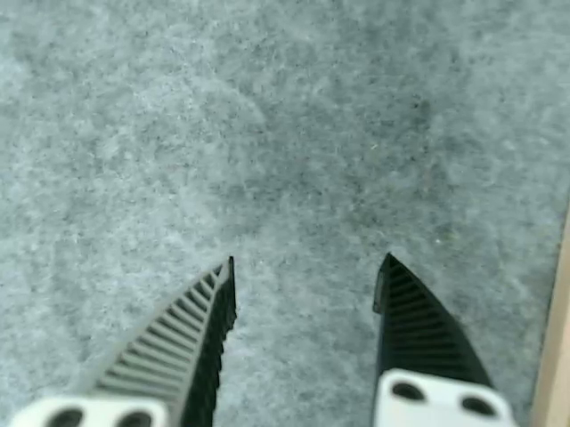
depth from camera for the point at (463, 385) approx. 73 millimeters
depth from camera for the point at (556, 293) approx. 158 millimeters
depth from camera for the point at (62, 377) approx. 159 millimeters
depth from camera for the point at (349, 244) approx. 153 millimeters
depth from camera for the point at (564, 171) approx. 152 millimeters
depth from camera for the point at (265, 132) approx. 146 millimeters
